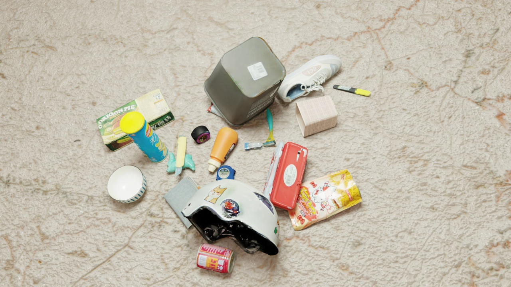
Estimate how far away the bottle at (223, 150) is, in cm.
115.2
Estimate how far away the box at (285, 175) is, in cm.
107.6
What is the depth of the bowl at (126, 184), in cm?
113.1
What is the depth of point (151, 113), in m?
1.212
